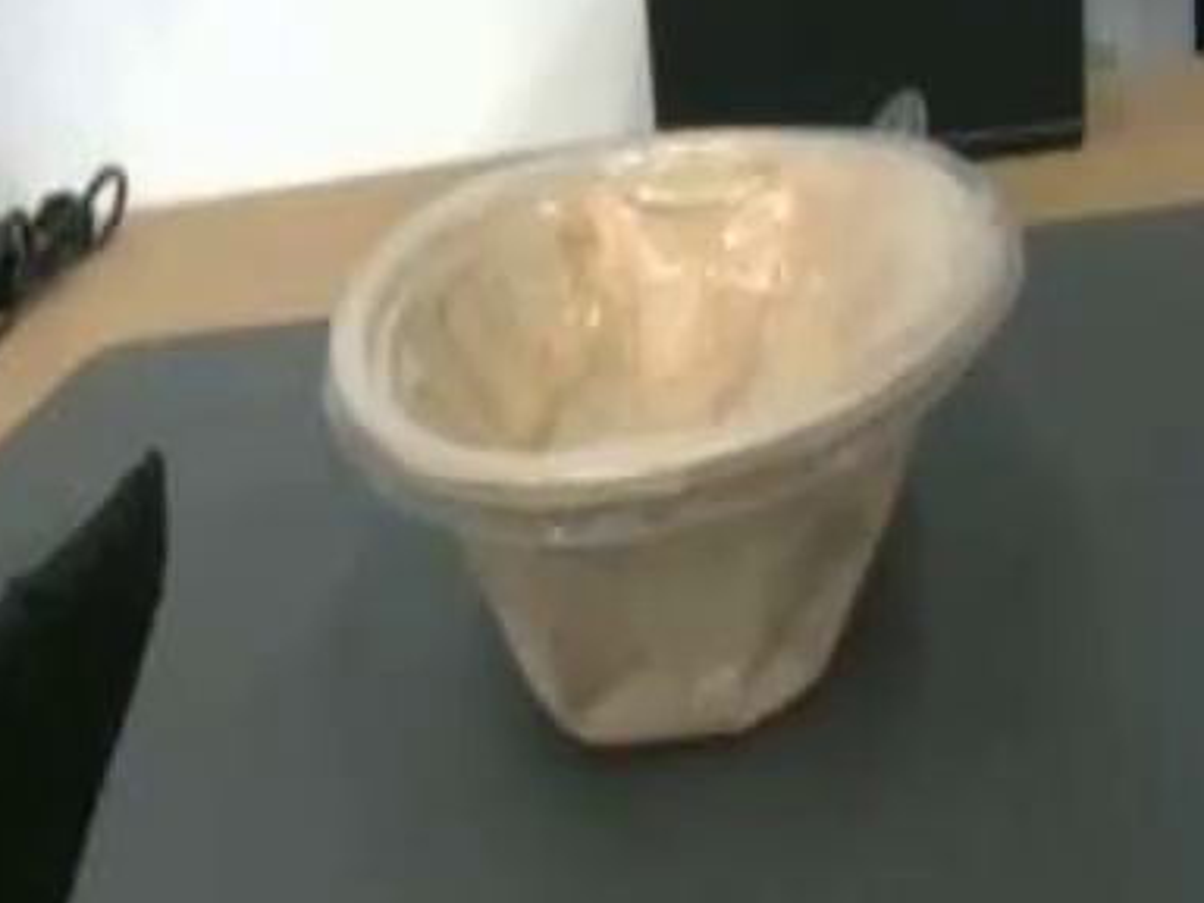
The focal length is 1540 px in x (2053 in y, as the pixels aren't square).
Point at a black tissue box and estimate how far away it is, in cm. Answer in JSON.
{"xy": [813, 7], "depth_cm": 68.5}
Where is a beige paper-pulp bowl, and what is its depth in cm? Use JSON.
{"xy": [656, 359], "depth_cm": 41.0}
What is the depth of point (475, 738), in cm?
34.7
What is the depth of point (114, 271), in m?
0.748
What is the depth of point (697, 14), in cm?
68.7
